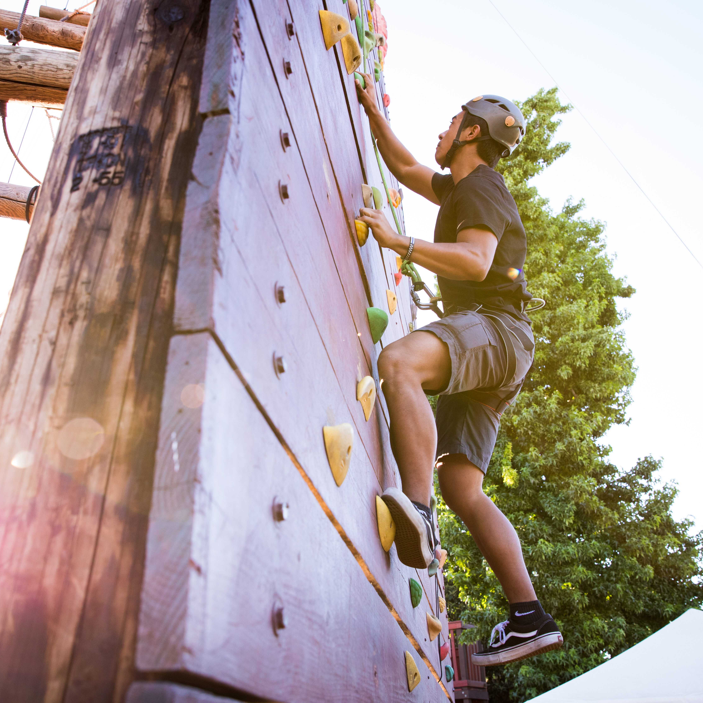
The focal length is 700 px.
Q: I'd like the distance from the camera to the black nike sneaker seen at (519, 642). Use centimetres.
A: 209.0
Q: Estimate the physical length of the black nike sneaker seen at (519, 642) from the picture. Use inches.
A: 11.1
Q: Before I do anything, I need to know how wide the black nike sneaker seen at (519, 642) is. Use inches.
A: 4.8
